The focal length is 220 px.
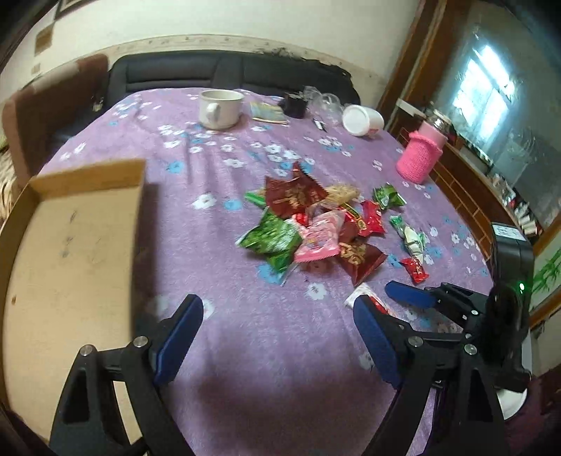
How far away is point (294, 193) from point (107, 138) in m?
0.351

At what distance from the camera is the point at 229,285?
0.580 ft

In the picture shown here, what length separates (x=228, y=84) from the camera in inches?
42.11

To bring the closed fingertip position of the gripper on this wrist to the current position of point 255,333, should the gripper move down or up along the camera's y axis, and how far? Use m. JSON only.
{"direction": "down", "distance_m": 0.040}

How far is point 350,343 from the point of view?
167 mm

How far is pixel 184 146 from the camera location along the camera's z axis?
287 millimetres

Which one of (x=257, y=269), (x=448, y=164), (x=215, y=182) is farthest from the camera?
(x=448, y=164)

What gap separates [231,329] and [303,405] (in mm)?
83

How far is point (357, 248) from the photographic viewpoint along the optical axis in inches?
8.06

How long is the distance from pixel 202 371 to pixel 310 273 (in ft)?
0.430

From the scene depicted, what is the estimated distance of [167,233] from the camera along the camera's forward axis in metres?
0.192

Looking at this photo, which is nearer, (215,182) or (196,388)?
(196,388)

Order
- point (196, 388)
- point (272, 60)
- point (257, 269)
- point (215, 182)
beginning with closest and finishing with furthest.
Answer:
point (196, 388)
point (257, 269)
point (215, 182)
point (272, 60)

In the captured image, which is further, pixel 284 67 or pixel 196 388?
pixel 284 67

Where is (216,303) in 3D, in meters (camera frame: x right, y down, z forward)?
(-0.050, 0.053, 0.164)

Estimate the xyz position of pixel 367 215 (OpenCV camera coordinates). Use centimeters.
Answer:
(11.9, -2.9, 27.2)

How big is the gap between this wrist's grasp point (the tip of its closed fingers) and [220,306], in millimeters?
60

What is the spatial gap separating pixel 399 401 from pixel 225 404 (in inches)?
4.83

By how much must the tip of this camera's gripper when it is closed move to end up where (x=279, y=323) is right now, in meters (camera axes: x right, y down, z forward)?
(0.001, 0.035, 0.036)

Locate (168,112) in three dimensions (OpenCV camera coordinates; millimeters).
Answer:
(-241, -273, 371)

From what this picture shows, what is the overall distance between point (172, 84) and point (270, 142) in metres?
1.229

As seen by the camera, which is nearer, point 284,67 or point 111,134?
point 111,134

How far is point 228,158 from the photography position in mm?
291

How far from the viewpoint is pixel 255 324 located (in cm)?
16.1

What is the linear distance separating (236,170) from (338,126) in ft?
1.228

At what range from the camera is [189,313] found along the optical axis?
93 millimetres

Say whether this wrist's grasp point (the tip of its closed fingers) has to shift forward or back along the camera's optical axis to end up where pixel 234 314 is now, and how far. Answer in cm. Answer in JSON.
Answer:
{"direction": "forward", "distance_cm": 3.2}
